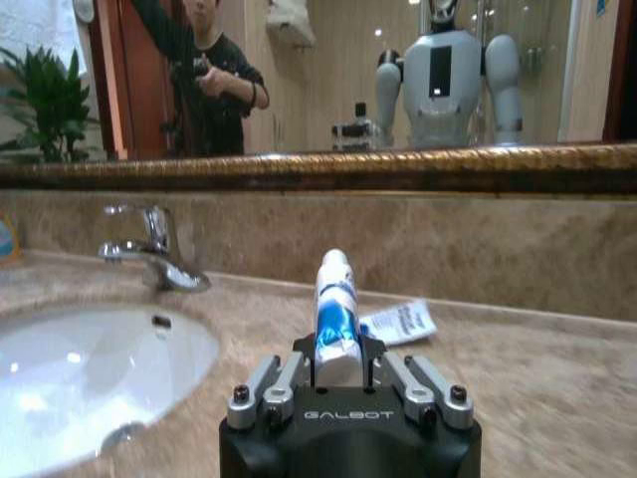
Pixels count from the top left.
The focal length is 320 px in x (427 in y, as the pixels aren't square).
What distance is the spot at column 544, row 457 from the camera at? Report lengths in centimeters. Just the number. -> 25.3
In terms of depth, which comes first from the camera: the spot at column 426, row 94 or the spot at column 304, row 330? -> spot at column 304, row 330
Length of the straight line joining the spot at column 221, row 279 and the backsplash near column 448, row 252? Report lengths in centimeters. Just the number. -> 42.1
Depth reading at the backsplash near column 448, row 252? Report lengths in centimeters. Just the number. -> 49.7
